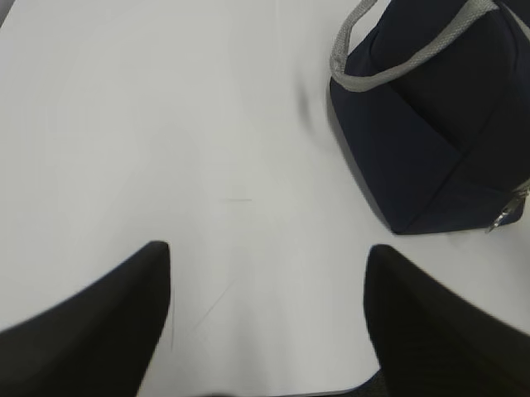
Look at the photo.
Query: In this photo, is the gripper on the left or the right side of the grey strap handle near 354,82?
Result: left
Query: Can you tell me whether the navy lunch bag near 431,93 is more than 13 cm from the gripper's fingertips in a straight line?
Result: yes
Query: As seen in this image, should the gripper go up or down to move away from the grey strap handle near 354,82?
Result: down
Query: If the gripper moves 10 cm forward, will its fingertips overshoot the grey strap handle near 354,82?
Result: no
